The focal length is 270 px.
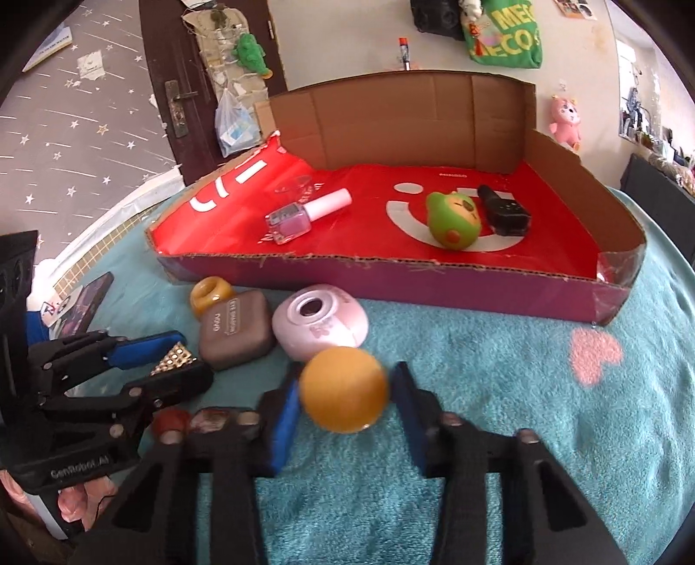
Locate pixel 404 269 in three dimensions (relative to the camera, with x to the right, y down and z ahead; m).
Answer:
(0.027, -0.015, 0.125)

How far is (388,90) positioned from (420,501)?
386mm

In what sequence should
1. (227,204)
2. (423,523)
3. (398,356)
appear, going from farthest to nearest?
1. (227,204)
2. (398,356)
3. (423,523)

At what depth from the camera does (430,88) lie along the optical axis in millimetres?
236

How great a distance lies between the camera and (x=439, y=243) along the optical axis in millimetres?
191

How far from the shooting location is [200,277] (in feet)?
0.656

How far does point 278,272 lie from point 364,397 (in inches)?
3.66

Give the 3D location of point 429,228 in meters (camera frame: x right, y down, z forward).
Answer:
(0.058, -0.052, 0.178)

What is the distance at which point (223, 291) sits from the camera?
17.6 cm

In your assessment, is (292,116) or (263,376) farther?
(292,116)

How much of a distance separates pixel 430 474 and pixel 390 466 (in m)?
0.035

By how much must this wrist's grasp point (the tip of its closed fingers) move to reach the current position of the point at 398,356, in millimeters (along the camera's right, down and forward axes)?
(25, -9, 4)

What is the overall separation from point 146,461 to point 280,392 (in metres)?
0.057

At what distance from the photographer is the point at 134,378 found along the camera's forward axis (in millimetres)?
144

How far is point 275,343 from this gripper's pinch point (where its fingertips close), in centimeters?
4.9

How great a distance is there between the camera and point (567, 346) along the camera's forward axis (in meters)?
0.112

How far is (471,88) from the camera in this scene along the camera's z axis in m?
0.218

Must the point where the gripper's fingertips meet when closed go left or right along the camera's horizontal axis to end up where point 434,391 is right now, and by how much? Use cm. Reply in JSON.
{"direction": "right", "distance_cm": 4.0}

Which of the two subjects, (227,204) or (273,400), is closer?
(273,400)

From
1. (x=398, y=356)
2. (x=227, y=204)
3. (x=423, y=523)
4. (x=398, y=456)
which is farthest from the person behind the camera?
(x=227, y=204)

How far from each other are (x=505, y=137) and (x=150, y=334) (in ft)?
1.438

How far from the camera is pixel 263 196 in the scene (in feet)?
0.950

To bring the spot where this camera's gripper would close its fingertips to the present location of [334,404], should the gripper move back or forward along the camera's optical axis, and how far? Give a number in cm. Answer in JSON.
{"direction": "back", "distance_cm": 2.7}

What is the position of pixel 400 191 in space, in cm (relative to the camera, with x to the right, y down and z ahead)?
(5.7, -12.1, 26.9)

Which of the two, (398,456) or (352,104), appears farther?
(352,104)

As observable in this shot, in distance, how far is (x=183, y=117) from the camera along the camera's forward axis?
69.7 centimetres

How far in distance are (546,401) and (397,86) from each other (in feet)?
1.156
